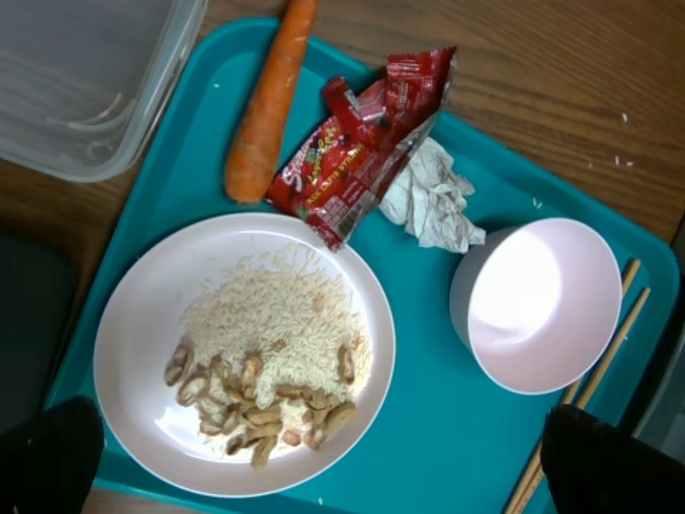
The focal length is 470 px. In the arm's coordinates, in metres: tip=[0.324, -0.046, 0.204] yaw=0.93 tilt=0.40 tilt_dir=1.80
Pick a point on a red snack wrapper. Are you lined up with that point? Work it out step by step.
Red snack wrapper: at (330, 186)
Going straight down, the gripper lands at: (235, 263)
Offset right in the picture ≈ 0.058 m
Offset up in the picture ≈ 0.048 m
Picture right, in the arm's axes = (cos(yaw), sin(yaw)) = (cos(0.93), sin(0.93)) = (0.598, 0.802)
Picture up, in the arm's axes = (-sin(yaw), cos(yaw)) = (-0.802, 0.598)
Move = offset right * picture right + offset up * picture up = 0.058 * (0.598, 0.802) + 0.048 * (-0.802, 0.598) = (-0.004, 0.075) m
Goal = tip + move = (0.324, -0.046) + (-0.004, 0.075) = (0.320, 0.029) m
Distance to move = sqrt((-0.004)^2 + 0.075^2) = 0.075 m
Lined up (within 0.02 m)? 0.075 >= 0.02, so no
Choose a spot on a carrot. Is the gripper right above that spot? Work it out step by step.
Carrot: at (251, 157)
Going straight down, the gripper lands at: (235, 263)
Offset right in the picture ≈ 0.009 m
Offset up in the picture ≈ 0.064 m
Picture right, in the arm's axes = (cos(yaw), sin(yaw)) = (cos(0.93), sin(0.93)) = (0.598, 0.802)
Picture up, in the arm's axes = (-sin(yaw), cos(yaw)) = (-0.802, 0.598)
Move = offset right * picture right + offset up * picture up = 0.009 * (0.598, 0.802) + 0.064 * (-0.802, 0.598) = (-0.046, 0.045) m
Goal = tip + move = (0.324, -0.046) + (-0.046, 0.045) = (0.278, -0.001) m
Distance to move = sqrt((-0.046)^2 + 0.045^2) = 0.064 m
Lined up (within 0.02 m)? 0.064 >= 0.02, so no
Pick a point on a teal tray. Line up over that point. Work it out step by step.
Teal tray: at (418, 469)
Going straight down, the gripper lands at: (235, 263)
Offset right in the picture ≈ 0.137 m
Offset up in the picture ≈ -0.166 m
Picture right, in the arm's axes = (cos(yaw), sin(yaw)) = (cos(0.93), sin(0.93)) = (0.598, 0.802)
Picture up, in the arm's axes = (-sin(yaw), cos(yaw)) = (-0.802, 0.598)
Move = offset right * picture right + offset up * picture up = 0.137 * (0.598, 0.802) + (-0.166) * (-0.802, 0.598) = (0.215, 0.011) m
Goal = tip + move = (0.324, -0.046) + (0.215, 0.011) = (0.539, -0.035) m
Distance to move = sqrt(0.215^2 + 0.011^2) = 0.215 m
Already lined up (within 0.02 m)? 0.215 >= 0.02, so no
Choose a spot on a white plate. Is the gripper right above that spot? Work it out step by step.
White plate: at (153, 426)
Going straight down, the gripper lands at: (235, 263)
Offset right in the picture ≈ -0.053 m
Offset up in the picture ≈ -0.102 m
Picture right, in the arm's axes = (cos(yaw), sin(yaw)) = (cos(0.93), sin(0.93)) = (0.598, 0.802)
Picture up, in the arm's axes = (-sin(yaw), cos(yaw)) = (-0.802, 0.598)
Move = offset right * picture right + offset up * picture up = -0.053 * (0.598, 0.802) + (-0.102) * (-0.802, 0.598) = (0.050, -0.104) m
Goal = tip + move = (0.324, -0.046) + (0.050, -0.104) = (0.374, -0.150) m
Distance to move = sqrt(0.050^2 + (-0.104)^2) = 0.115 m
Lined up (within 0.02 m)? 0.115 >= 0.02, so no
